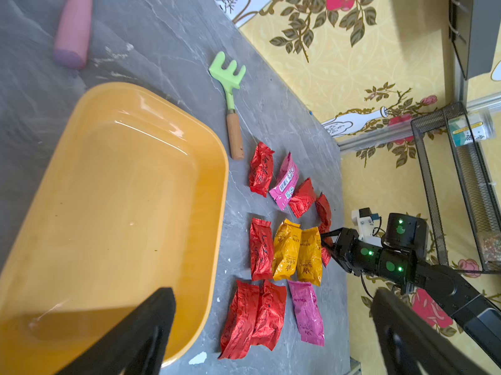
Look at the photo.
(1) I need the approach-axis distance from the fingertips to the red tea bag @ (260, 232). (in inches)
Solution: 9.5 inches
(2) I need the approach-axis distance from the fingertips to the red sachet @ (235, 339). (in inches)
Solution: 4.5 inches
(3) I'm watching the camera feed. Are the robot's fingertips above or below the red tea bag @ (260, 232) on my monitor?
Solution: below
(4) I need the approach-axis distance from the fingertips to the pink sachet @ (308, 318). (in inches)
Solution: 8.0 inches
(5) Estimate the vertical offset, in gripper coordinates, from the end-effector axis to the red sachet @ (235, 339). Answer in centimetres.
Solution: 24.2 centimetres down
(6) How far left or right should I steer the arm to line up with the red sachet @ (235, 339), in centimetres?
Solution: 4.9 centimetres left
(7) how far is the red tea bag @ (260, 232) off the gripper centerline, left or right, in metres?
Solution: 0.016 metres left
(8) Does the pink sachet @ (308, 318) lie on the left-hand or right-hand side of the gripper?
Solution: right
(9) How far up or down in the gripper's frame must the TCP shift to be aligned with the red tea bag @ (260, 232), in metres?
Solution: 0.162 metres down
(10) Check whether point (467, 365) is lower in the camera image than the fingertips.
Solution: yes
